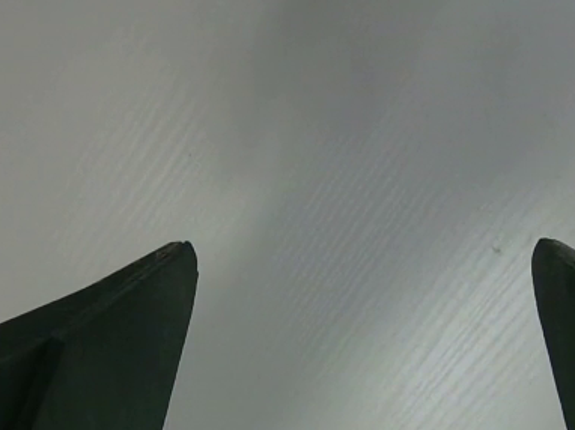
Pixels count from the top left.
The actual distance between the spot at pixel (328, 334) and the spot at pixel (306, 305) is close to 1.7 cm.
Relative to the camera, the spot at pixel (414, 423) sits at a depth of 27.1 cm.
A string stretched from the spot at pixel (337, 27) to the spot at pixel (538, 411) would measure 19.5 cm.
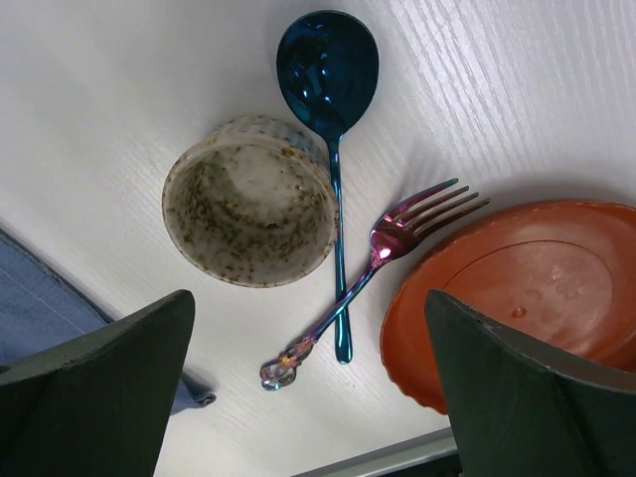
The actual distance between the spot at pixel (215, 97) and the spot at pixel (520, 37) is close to 12.7 cm.
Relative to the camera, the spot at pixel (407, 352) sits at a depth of 25.2 cm.
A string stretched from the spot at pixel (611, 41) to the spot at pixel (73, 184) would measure 24.8 cm.
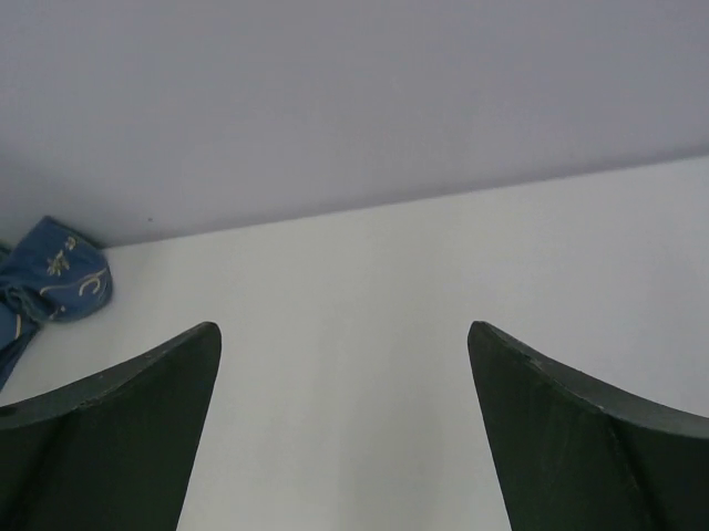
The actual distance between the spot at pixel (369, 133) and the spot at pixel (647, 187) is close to 29.6 cm.
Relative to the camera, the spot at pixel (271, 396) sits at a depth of 46.8 cm.
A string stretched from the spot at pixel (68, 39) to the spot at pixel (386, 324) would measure 42.0 cm.
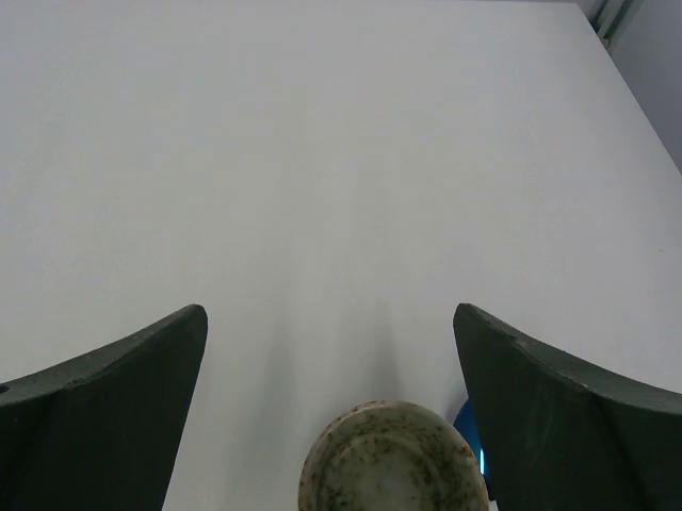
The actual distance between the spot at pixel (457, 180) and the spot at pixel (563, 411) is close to 23.8 cm.
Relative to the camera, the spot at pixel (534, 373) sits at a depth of 9.3 cm.
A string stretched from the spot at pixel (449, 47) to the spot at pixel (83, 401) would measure 41.5 cm.
